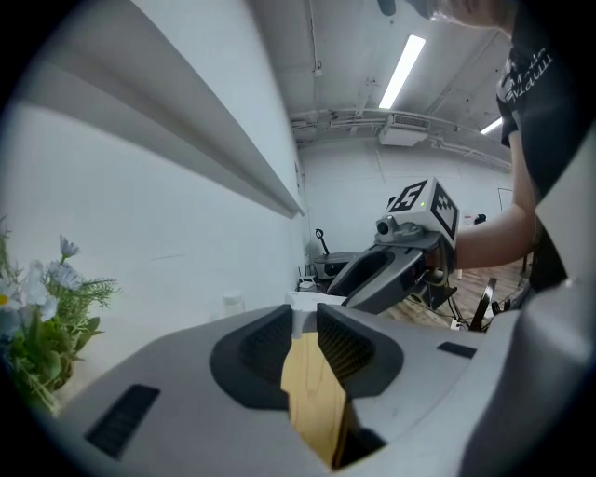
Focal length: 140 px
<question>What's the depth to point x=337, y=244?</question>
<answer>about 271.2 cm</answer>
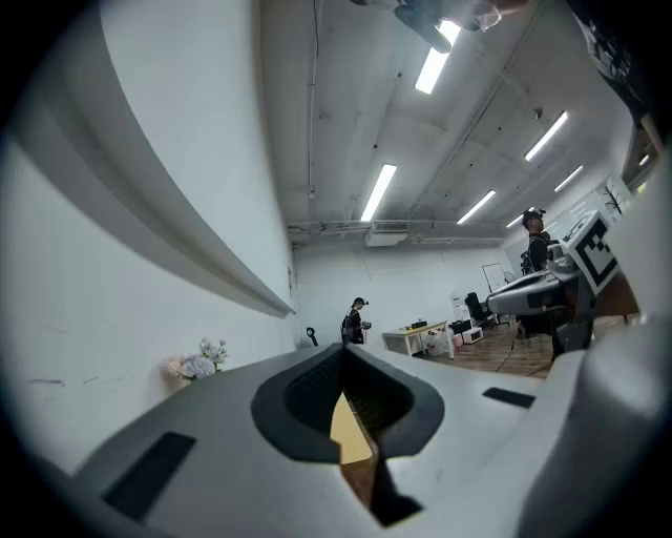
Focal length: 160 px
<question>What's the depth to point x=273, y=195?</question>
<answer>about 179.8 cm</answer>
